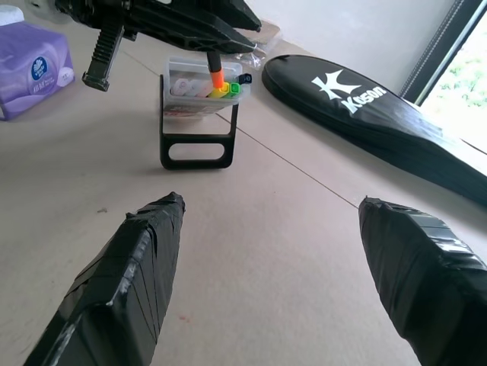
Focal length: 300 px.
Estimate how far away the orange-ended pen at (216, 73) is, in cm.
25.1
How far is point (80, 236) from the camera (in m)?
0.243
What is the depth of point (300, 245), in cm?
28.5
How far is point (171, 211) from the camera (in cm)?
9.0
